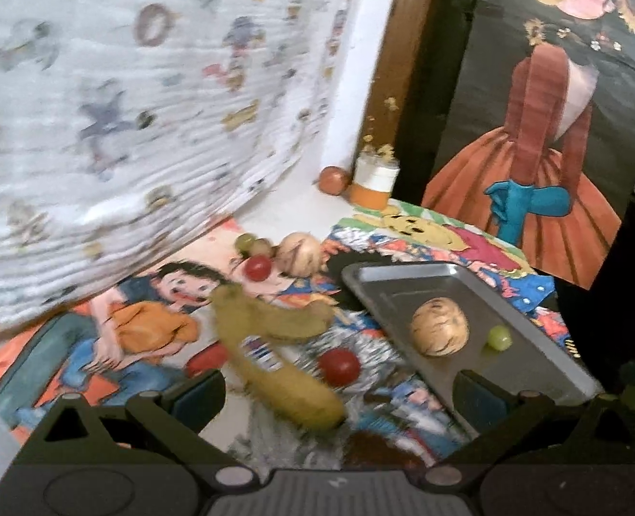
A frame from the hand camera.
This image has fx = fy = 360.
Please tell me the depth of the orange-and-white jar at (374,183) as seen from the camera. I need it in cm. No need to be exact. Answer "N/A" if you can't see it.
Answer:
67
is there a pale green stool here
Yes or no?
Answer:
no
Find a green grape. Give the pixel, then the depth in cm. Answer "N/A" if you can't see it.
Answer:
(499,337), 33 cm
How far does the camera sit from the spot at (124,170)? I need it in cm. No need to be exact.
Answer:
24
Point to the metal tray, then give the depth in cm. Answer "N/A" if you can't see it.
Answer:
(383,284), 43 cm
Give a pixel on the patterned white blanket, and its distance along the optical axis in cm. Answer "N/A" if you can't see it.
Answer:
(119,96), 21 cm
